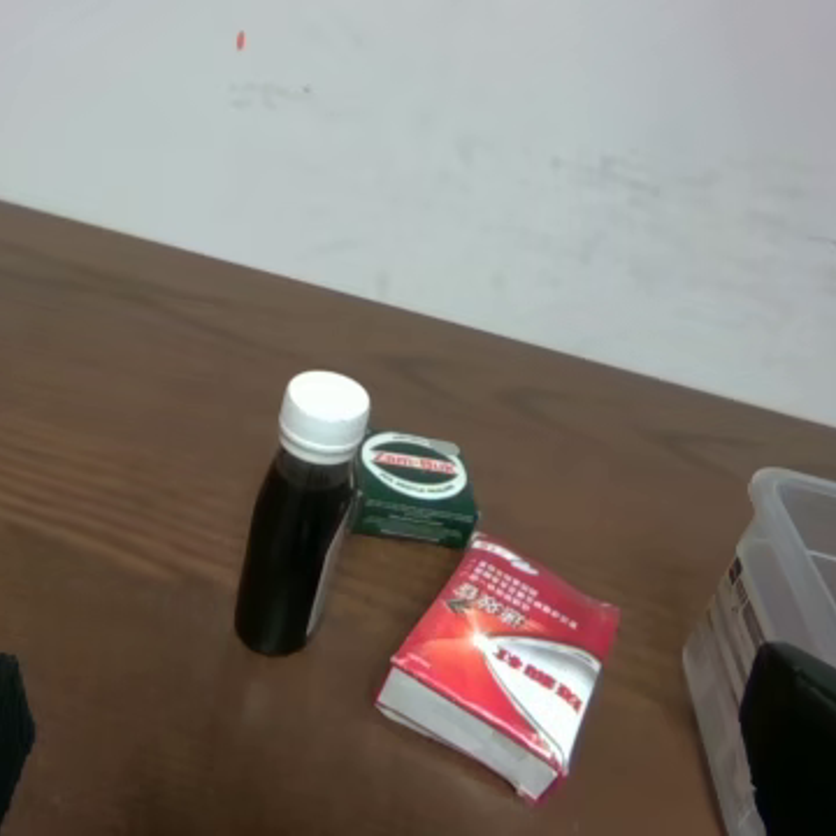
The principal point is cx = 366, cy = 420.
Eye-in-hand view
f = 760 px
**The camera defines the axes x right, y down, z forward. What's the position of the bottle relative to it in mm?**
(-23, 30, 264)

